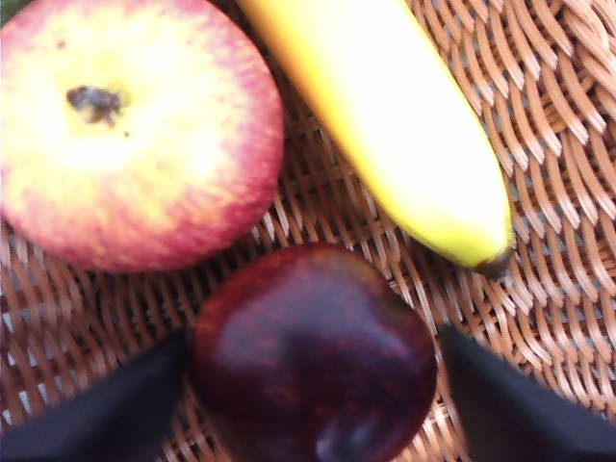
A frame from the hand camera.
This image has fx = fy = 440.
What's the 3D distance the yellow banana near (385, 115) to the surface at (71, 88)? About 2.8 inches
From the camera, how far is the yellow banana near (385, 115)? About 4.4 inches
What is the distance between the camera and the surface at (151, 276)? About 5.8 inches
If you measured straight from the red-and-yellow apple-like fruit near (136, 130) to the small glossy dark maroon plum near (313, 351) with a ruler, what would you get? About 2.3 inches
